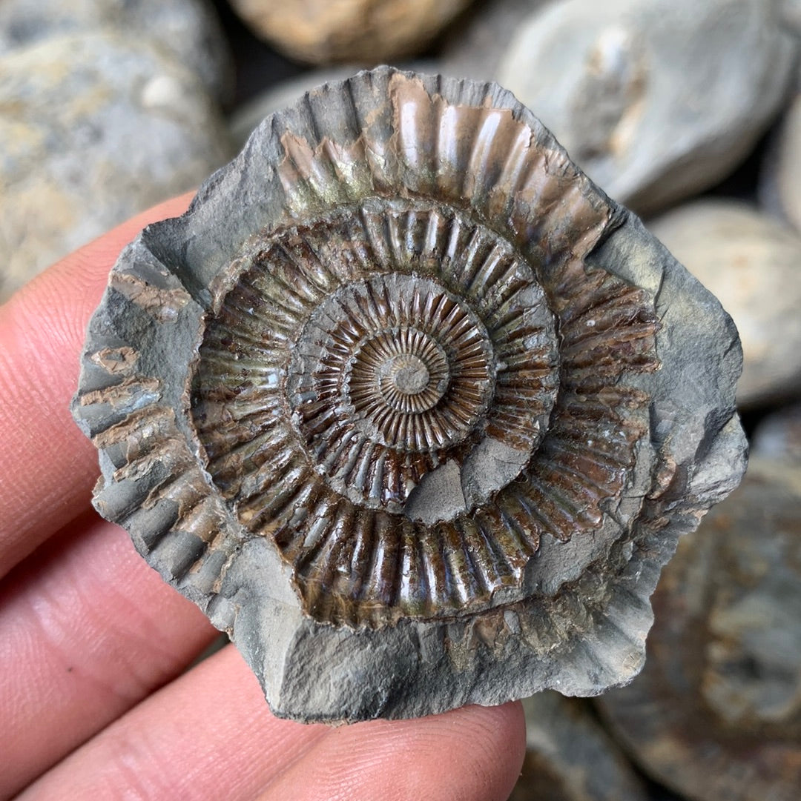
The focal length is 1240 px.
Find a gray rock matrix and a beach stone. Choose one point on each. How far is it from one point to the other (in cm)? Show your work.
Gray rock matrix: pixel (251, 573), depth ~ 11.6 cm
Beach stone: pixel (293, 92), depth ~ 19.4 cm
Gap in the image plane ~ 6.4 cm
Depth gap = 19.4 - 11.6 = 7.8 cm
Distance = sqrt(gap in the image plane**2 + depth gap**2) = sqrt(6.4**2 + 7.8**2) = 10.1 cm
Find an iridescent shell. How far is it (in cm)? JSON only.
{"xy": [406, 395], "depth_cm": 10.9}
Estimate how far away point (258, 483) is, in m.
0.113
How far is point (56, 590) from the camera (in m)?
0.142
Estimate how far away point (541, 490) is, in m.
0.116
